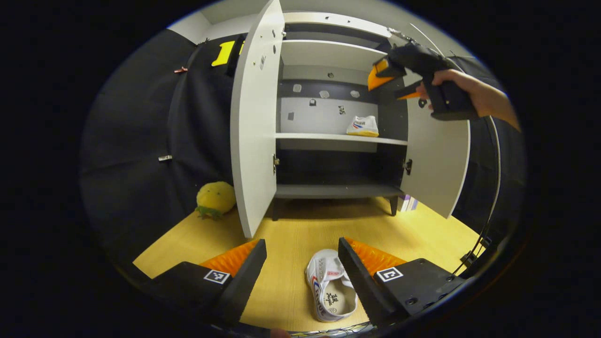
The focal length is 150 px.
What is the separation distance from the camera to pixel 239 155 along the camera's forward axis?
19.7 cm

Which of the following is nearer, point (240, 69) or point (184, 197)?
point (240, 69)

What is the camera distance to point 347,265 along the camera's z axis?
102 millimetres

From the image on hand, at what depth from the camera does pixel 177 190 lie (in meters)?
0.71

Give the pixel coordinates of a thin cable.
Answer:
(498,172)

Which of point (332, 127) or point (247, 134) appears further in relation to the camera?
point (332, 127)

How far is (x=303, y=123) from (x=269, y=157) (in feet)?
1.19

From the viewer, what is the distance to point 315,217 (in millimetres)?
543

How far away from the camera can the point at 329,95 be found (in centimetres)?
61.7

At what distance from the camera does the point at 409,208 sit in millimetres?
513

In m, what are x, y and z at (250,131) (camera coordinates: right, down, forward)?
(-0.081, -0.073, 0.232)

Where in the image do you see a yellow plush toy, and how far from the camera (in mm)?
(215, 199), 505 mm

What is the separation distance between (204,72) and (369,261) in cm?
118.9

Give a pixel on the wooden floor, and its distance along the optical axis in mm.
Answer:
[300,234], 443 mm

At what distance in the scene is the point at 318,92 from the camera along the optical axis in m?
0.61

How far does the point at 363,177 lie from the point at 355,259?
23.66 inches

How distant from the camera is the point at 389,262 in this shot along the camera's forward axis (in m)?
0.08

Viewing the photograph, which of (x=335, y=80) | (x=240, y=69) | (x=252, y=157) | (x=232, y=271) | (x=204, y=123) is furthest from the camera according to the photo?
(x=204, y=123)

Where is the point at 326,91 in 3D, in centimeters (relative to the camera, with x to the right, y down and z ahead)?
(12.6, -42.1, 61.2)

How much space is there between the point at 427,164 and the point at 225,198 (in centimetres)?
71.5

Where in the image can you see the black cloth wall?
[141, 155]
